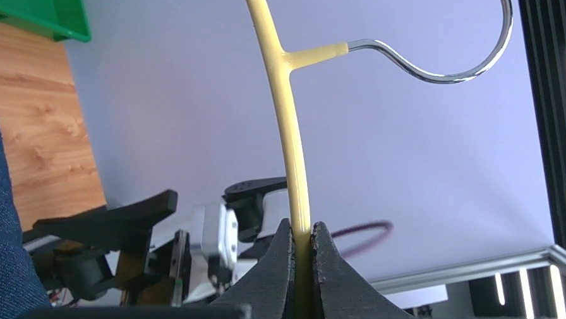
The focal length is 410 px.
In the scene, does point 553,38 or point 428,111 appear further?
point 553,38

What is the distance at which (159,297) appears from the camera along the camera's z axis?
1.075 feet

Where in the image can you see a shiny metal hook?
(361,42)

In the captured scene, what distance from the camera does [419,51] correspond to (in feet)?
2.70

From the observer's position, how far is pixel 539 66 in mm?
2845

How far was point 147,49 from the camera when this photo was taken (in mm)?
905

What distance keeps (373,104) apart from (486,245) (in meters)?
0.39

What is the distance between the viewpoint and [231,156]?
0.90 m

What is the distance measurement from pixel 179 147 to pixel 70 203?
24.0cm

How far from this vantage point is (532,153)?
812mm

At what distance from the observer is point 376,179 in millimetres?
864

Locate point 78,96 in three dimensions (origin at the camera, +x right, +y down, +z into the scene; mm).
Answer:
(-450, -138, 931)

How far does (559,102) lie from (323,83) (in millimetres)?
2571

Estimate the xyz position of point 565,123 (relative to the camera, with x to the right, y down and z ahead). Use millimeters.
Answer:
(1911, -247, 2646)

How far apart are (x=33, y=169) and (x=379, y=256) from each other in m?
0.69

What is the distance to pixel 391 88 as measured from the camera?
2.753ft

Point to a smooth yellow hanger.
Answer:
(289,131)

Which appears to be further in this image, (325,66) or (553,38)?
(553,38)
